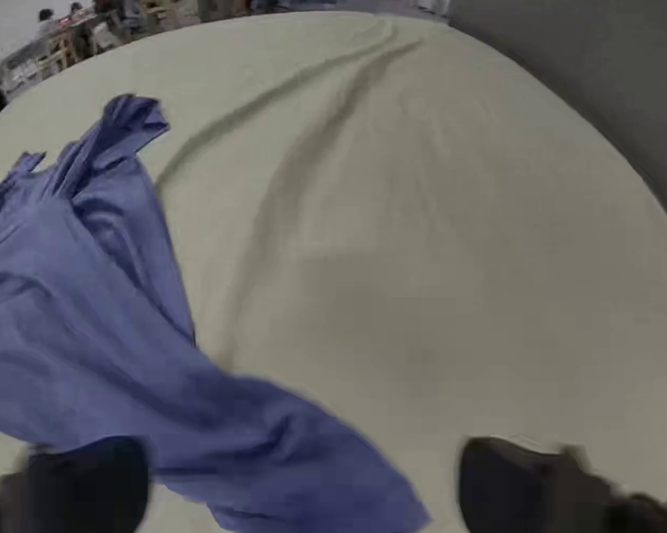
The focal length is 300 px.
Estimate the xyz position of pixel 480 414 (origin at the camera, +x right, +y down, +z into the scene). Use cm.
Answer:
(9.0, 8.6, 15.5)

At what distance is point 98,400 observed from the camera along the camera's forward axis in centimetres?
13.4

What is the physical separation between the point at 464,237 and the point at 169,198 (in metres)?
0.252

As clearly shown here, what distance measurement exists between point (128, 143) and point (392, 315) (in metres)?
0.347

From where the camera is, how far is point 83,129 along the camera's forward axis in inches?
13.94

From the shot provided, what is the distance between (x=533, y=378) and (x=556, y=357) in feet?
0.099

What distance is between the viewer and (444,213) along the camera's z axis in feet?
0.804

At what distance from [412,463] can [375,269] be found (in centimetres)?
12.5

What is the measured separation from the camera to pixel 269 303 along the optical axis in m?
0.188

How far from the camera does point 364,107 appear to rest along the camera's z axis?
13.75 inches

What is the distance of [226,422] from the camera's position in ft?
0.463

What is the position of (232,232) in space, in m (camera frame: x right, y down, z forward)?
(-0.075, -0.027, 0.220)

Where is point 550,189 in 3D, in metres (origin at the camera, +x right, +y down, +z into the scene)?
(0.250, -0.093, 0.289)

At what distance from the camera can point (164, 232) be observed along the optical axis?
0.213 meters

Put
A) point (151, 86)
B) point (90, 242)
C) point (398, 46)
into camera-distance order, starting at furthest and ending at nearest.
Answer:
point (398, 46) → point (151, 86) → point (90, 242)

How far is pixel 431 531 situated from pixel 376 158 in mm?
296

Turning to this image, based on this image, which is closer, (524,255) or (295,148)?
(524,255)

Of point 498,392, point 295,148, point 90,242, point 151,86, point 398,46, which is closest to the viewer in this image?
point 498,392

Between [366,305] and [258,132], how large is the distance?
0.227m

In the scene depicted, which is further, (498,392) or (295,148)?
(295,148)

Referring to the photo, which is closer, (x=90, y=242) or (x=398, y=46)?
(x=90, y=242)

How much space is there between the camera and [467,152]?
30.7cm

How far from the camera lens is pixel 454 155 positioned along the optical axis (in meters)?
0.300
